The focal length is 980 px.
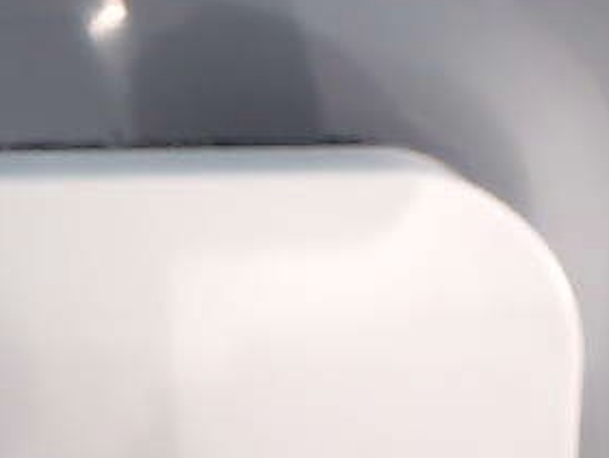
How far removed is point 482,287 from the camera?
0.246 ft

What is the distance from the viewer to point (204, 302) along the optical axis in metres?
0.073

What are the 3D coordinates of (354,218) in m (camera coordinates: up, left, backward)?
(0.001, -0.004, -0.074)

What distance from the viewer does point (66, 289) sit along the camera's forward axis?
72 mm

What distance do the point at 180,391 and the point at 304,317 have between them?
0.011 metres

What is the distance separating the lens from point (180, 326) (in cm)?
7.3

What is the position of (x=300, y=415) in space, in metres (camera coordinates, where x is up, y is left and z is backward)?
(-0.014, 0.000, -0.075)

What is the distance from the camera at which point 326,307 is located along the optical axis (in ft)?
0.243

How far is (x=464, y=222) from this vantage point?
7.4 cm

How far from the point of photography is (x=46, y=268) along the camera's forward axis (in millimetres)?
72

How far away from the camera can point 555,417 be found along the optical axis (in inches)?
3.03

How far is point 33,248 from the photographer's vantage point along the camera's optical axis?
71mm

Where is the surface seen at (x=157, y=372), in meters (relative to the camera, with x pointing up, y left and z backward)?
(-0.011, 0.011, -0.074)
